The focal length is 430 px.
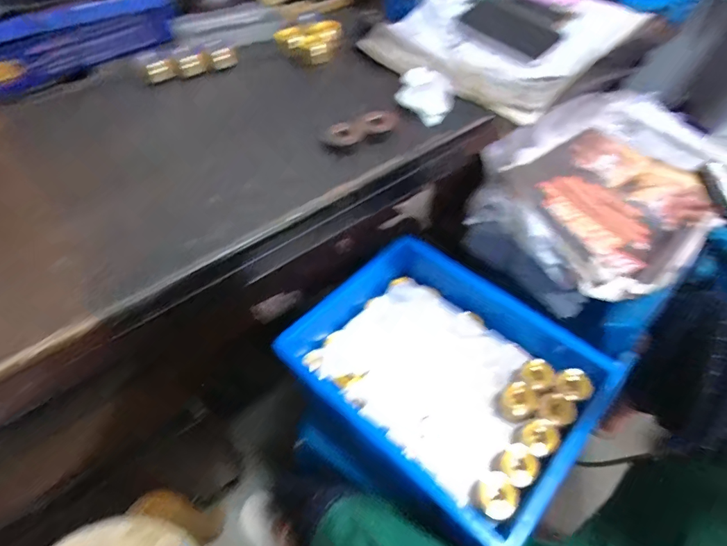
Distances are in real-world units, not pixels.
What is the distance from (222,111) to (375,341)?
1.245 ft

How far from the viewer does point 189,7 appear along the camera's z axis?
712 millimetres

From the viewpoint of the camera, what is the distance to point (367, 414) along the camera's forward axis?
0.545 m

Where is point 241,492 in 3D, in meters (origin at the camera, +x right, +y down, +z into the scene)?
(-0.254, 0.455, 0.887)

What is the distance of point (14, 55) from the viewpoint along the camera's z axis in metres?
0.522

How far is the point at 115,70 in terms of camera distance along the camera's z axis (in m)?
0.558

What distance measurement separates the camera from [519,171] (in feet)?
2.067

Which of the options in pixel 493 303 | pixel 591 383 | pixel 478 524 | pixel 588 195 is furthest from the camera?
pixel 588 195

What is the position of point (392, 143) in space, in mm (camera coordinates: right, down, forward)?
(33, -147, 486)

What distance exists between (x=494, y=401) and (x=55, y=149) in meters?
0.628

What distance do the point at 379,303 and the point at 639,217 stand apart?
1.362 ft

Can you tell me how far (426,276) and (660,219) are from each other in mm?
361

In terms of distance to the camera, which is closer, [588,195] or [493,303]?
[493,303]

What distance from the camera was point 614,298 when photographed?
0.553 metres

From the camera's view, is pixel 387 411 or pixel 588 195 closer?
pixel 387 411

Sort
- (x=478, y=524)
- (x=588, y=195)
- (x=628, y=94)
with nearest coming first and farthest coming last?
(x=478, y=524) < (x=588, y=195) < (x=628, y=94)

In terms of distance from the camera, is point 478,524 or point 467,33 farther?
point 467,33

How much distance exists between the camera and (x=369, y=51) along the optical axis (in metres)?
0.569

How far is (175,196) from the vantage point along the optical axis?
1.490 feet

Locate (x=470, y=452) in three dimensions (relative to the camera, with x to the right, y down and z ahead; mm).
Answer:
(129, 216, 516)

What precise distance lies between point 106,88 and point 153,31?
12.1cm

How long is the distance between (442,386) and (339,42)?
0.476 metres

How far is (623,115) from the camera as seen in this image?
2.464 ft
